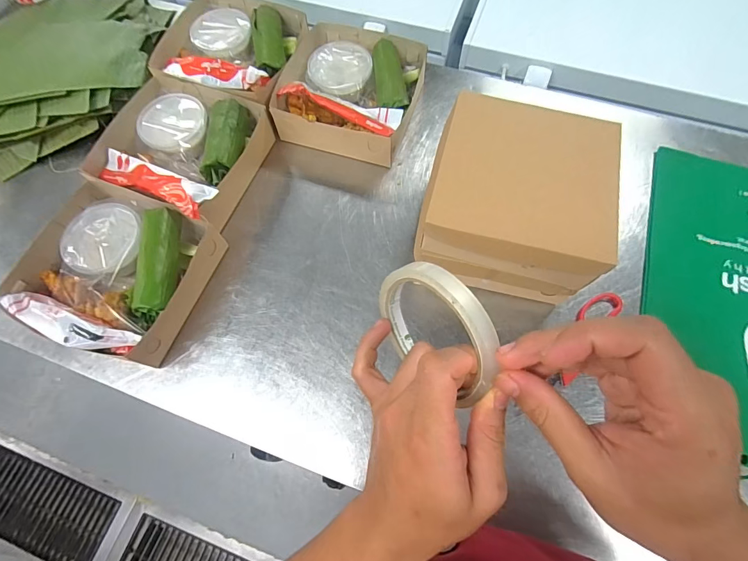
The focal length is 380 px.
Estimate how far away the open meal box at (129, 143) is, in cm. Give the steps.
Endpoints: (106, 127), (255, 176)
Real size ≈ 24.4 cm
Size in the image = √((255 - 106)² + (176 - 127)²) = 157 px
Distance = focal length × real size / size in the image = 380 × 24.4 / 157 = 59.1 cm
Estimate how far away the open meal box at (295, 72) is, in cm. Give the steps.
Endpoints: (280, 73), (416, 108)
Real size ≈ 23.4 cm
Size in the image = √((416 - 280)² + (108 - 73)²) = 140 px
Distance = focal length × real size / size in the image = 380 × 23.4 / 140 = 63.5 cm
